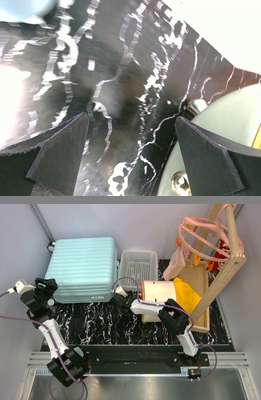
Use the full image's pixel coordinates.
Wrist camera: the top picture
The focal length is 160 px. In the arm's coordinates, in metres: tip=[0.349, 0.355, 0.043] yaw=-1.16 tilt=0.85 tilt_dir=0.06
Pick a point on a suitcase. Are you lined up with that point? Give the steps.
Suitcase: at (24, 10)
Going straight down, the gripper lands at: (120, 115)
Error right in the picture ≈ -0.079 m
Error up in the picture ≈ 0.085 m
Picture right, in the arm's axes = (cos(yaw), sin(yaw)) = (cos(-1.16), sin(-1.16)) = (0.399, -0.917)
Picture up, in the arm's axes = (-sin(yaw), cos(yaw)) = (0.917, 0.399)
Move = error right × picture right + error up × picture up = -0.079 × (0.399, -0.917) + 0.085 × (0.917, 0.399) = (0.046, 0.106) m
Target = tip + move = (0.349, 0.355) + (0.046, 0.106) = (0.395, 0.461) m
Distance to move = √(0.046² + 0.106²) = 0.116 m
Lined up (within 0.02 m)? 0.116 ≥ 0.02, so no
